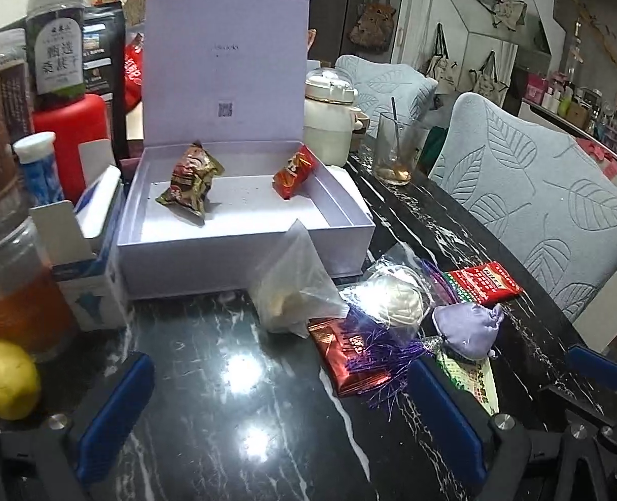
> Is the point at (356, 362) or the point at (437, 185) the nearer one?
The point at (356, 362)
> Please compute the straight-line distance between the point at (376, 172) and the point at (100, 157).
Approx. 41.8 centimeters
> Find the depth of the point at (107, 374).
Approx. 17.6 centimeters
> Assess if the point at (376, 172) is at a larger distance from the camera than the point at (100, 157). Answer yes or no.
Yes
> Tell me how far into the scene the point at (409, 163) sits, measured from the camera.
Approx. 48.1 centimeters
